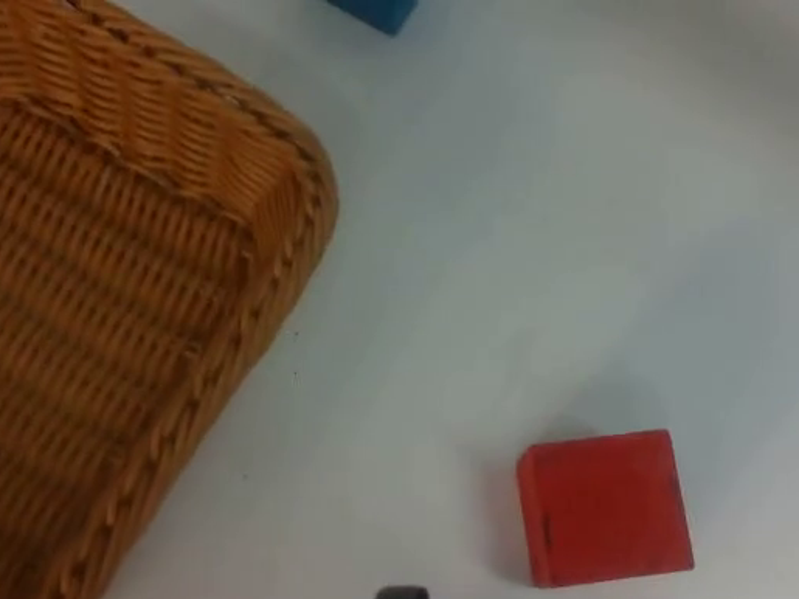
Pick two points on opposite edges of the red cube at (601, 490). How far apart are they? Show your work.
Real size ≈ 4.8 cm
Opposite edges: (595, 438), (613, 580)
Size in the image = √((613 − 595)² + (580 − 438)²) = 143 px
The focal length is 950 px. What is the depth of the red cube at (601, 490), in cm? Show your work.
Depth = focal length × real size / size in the image = 950 × 4.8 / 143 = 31.9 cm
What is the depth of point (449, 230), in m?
0.393
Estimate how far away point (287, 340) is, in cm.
37.8
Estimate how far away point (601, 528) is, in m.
0.322
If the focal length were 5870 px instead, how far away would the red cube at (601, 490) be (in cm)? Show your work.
Depth = focal length × real size / size in the image = 5870 × 4.8 / 143 = 197.0 cm
